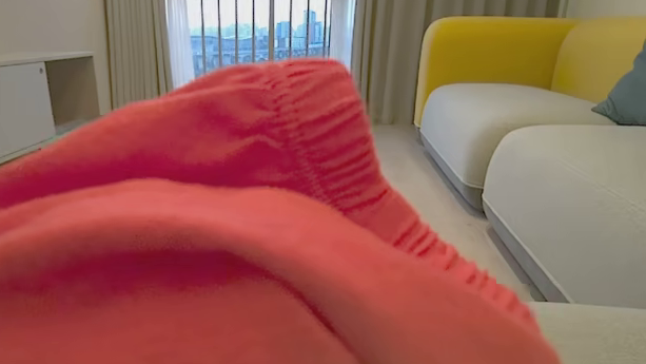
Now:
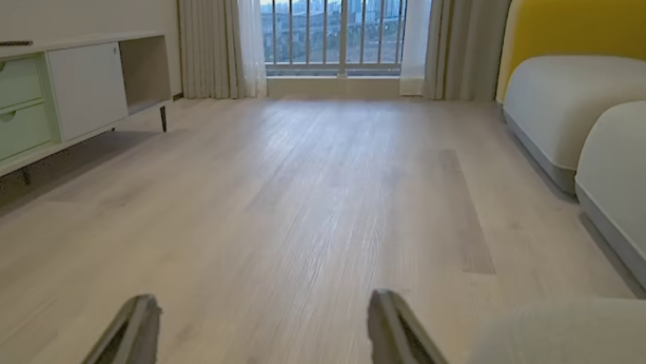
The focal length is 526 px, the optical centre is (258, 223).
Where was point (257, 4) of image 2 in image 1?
[186, 28]
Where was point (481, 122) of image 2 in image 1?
[400, 144]
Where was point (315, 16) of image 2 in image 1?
[244, 40]
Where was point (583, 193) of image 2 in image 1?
[489, 209]
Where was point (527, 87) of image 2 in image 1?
[440, 111]
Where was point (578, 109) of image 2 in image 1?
[483, 131]
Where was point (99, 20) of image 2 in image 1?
[25, 39]
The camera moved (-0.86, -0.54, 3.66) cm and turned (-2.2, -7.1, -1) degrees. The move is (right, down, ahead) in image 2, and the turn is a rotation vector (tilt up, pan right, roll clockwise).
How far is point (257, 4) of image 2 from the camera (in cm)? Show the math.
Match in image 1: (186, 28)
Lens distortion: small
Without the rotation = (186, 28) rotated by (2.2, 7.1, 1) degrees = (255, 6)
Parallax in x = 255 - 257 = -2 px, too small to triangulate
Estimated depth: about 358.6 cm
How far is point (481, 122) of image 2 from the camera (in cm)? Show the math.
Match in image 1: (400, 144)
Lens distortion: small
Without the rotation = (400, 144) rotated by (2.2, 7.1, 1) degrees = (476, 123)
Parallax in x = 476 - 481 = -5 px, too small to triangulate
Estimated depth: about 276.2 cm
